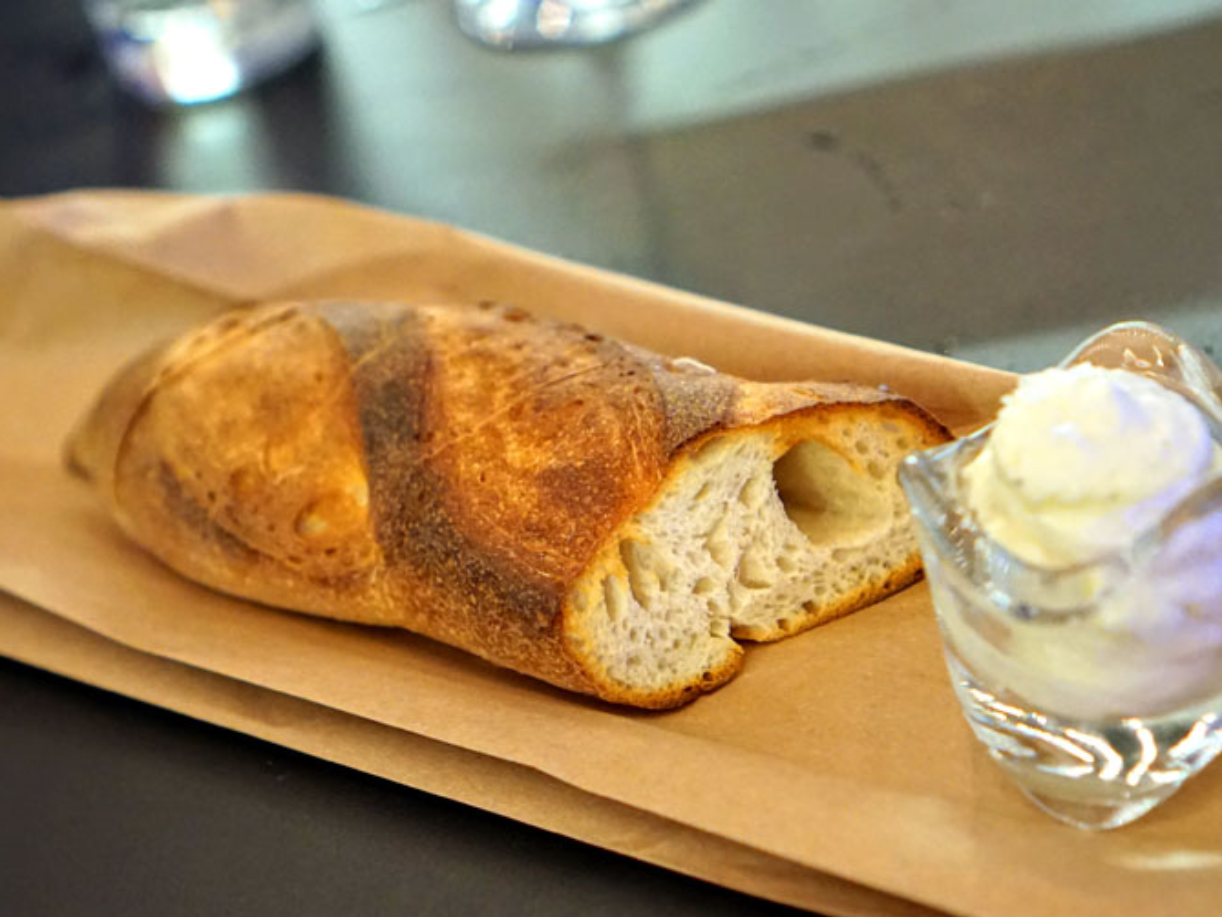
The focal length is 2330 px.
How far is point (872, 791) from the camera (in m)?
0.367
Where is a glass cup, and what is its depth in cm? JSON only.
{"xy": [1124, 612], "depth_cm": 32.9}
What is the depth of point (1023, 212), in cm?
49.9
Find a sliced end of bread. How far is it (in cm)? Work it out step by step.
Location: (746, 548)
Edge pixels: (581, 665), (932, 424)
Size in pixels = sqrt((932 - 581)^2 + (665 - 424)^2) = 426 px
Actual size ≈ 7.3 cm
Distance from the camera = focal length * actual size / size in pixels = 2330 * 7.3 / 426 = 39.9 cm
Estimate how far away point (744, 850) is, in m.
0.370
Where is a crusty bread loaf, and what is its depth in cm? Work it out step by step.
Location: (506, 486)
Edge pixels: (75, 435), (908, 537)
Size in pixels = sqrt((908 - 75)^2 + (537 - 435)^2) = 839 px
Actual size ≈ 14.7 cm
Distance from the camera = focal length * actual size / size in pixels = 2330 * 14.7 / 839 = 40.8 cm
